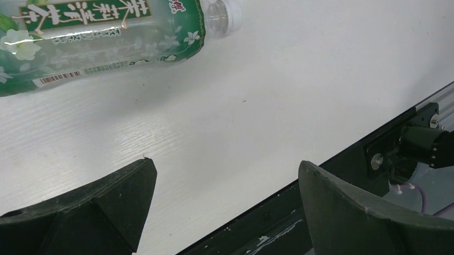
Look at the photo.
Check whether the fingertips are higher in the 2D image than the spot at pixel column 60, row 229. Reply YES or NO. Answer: YES.
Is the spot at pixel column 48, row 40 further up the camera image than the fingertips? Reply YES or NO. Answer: YES.
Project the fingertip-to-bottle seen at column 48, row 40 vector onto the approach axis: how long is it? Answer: About 79 mm along the axis.
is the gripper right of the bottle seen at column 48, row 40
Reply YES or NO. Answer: YES
